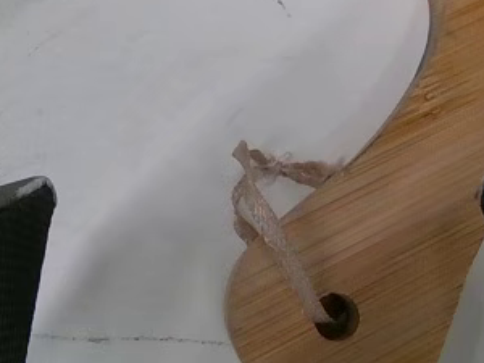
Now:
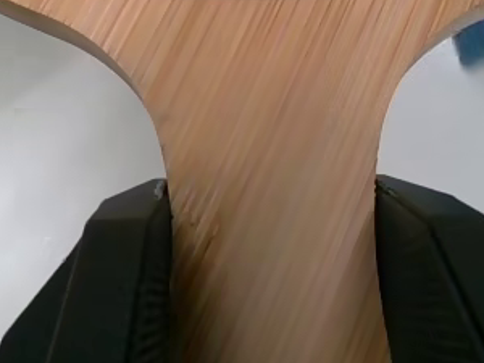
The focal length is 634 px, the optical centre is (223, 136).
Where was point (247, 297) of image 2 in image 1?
moved
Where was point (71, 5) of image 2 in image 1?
moved
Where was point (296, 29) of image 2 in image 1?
moved
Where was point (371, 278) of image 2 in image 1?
moved
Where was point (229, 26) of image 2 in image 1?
moved
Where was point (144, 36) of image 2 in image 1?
moved
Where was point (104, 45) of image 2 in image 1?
moved
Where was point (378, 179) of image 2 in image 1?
on the gripper
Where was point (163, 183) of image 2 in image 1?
on the gripper
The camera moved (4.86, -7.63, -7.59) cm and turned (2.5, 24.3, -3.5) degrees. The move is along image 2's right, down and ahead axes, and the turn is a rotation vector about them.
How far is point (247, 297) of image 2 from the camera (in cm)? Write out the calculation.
Match in image 1: it moved, so can't triangulate
Depth by eye ≈ 9.0 cm
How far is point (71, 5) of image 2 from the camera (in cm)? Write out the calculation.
Match in image 1: it moved, so can't triangulate
Depth by eye ≈ 10.5 cm
